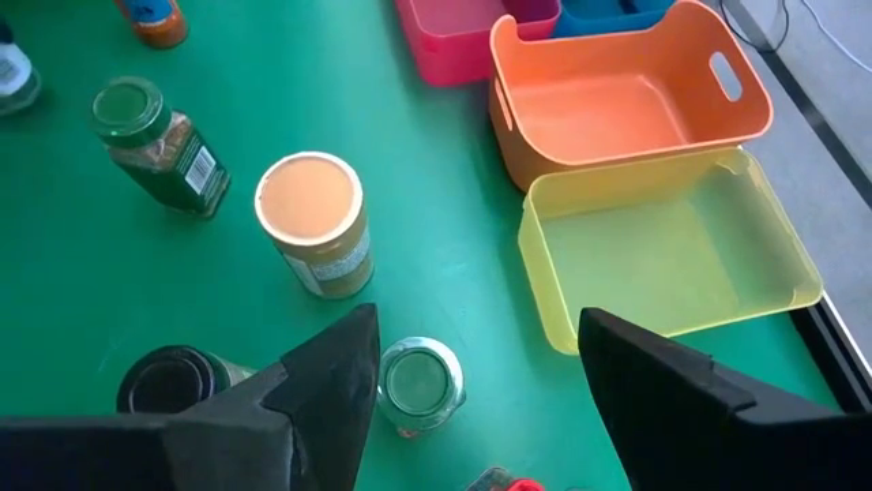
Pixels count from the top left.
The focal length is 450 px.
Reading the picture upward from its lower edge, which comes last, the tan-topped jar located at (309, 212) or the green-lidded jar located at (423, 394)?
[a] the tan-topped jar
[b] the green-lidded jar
a
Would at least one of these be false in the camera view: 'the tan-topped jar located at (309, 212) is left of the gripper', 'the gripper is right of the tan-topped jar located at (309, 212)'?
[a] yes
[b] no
b
